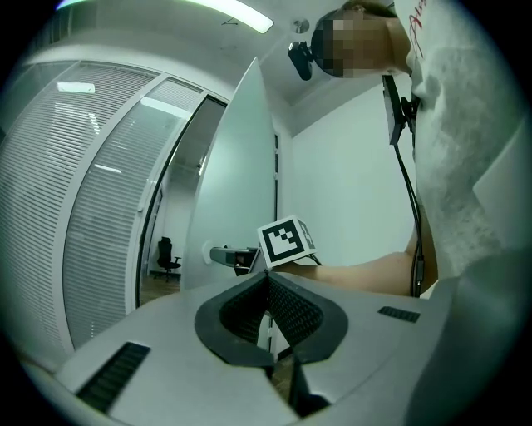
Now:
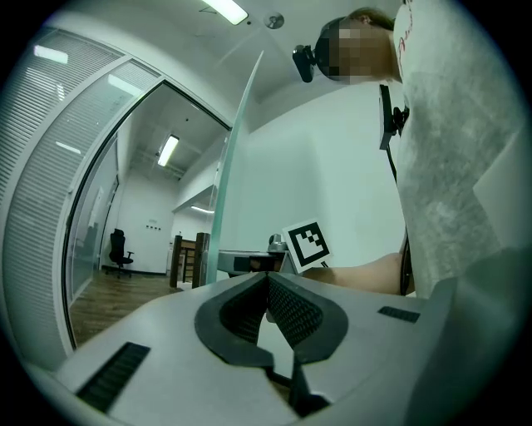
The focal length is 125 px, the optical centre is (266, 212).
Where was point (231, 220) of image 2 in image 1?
hidden
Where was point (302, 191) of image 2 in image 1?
[359, 188]
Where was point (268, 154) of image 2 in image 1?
[315, 155]
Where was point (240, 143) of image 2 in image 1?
[283, 150]
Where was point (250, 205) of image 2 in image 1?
[306, 206]
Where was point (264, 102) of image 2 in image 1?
[295, 103]
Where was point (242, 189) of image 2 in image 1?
[295, 190]
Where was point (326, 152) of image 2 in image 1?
[374, 149]
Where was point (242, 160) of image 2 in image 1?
[290, 163]
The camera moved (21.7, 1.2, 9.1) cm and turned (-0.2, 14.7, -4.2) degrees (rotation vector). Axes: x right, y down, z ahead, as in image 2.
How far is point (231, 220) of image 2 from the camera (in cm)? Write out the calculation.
Same point in image 1: hidden, so can't triangulate
Depth ~ 102.0 cm
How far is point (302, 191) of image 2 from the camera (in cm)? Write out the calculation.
Same point in image 1: (359, 188)
Lens distortion: too large to triangulate
Depth ~ 86.5 cm
